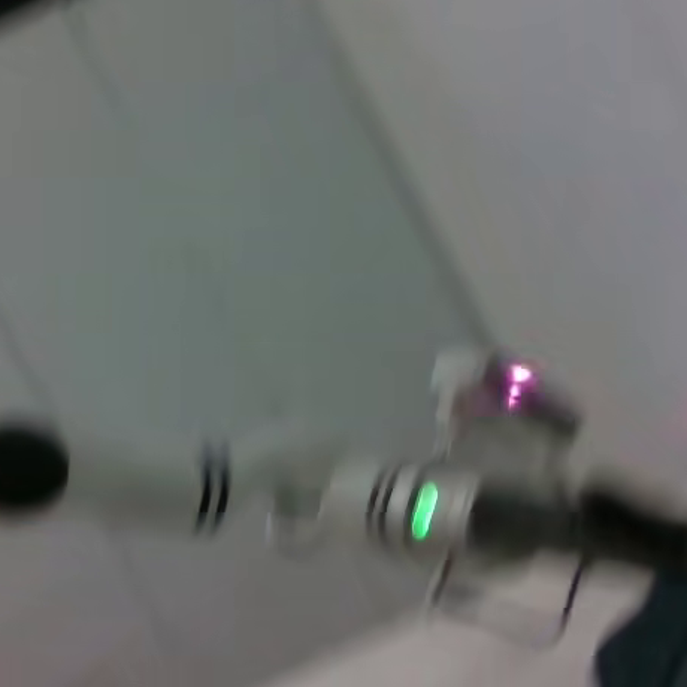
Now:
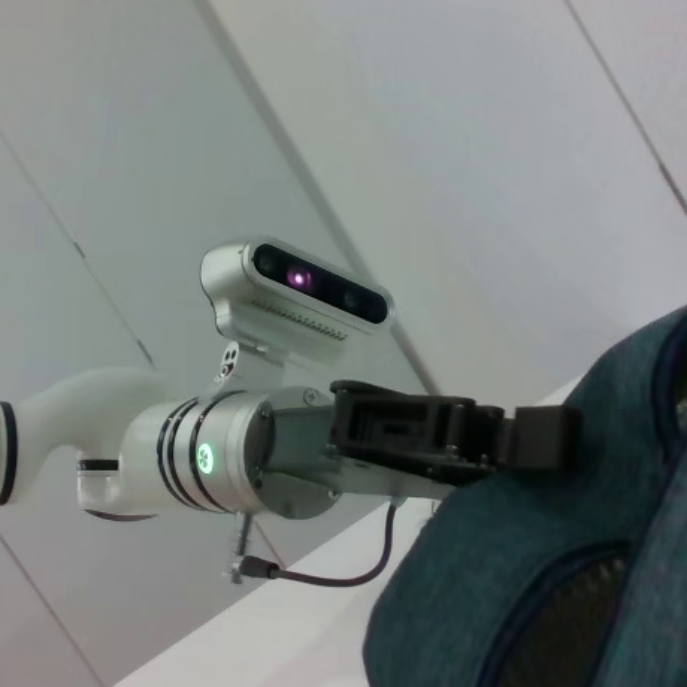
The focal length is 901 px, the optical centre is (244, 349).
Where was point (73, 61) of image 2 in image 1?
[243, 129]
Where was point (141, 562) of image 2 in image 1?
[253, 596]
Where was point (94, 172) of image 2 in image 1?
[250, 230]
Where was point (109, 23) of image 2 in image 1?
[280, 96]
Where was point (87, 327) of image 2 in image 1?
[227, 371]
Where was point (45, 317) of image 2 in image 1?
[191, 357]
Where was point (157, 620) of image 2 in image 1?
[263, 654]
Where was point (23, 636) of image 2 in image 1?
[137, 651]
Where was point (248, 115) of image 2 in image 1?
[399, 189]
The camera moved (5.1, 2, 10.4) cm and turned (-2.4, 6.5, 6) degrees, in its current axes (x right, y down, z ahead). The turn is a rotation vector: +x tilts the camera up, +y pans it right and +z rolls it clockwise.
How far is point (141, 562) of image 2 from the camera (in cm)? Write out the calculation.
Same point in image 1: (253, 596)
Lens distortion: small
Without the rotation = (253, 596) rotated by (2.4, -6.5, -6) degrees = (175, 560)
Shift in x = 175 - 141 = 34 px
Pixels from centre = 175 - 244 = -69 px
Depth = (focal length * move right - pixels from centre * move ahead) / shift = (901 * 5.1 - (-69) * 10.4) / 34 = (4595.1 - (-717.6)) / 34 = 5312.7 / 34 = 156.3 cm
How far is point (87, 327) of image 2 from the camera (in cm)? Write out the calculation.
Same point in image 1: (227, 371)
Lens distortion: small
Without the rotation = (227, 371) rotated by (2.4, -6.5, -6) degrees = (125, 340)
Shift in x = 125 - 87 = 38 px
Pixels from centre = 125 - 244 = -119 px
Depth = (focal length * move right - pixels from centre * move ahead) / shift = (901 * 5.1 - (-119) * 10.4) / 38 = (4595.1 - (-1237.6)) / 38 = 5832.7 / 38 = 153.5 cm
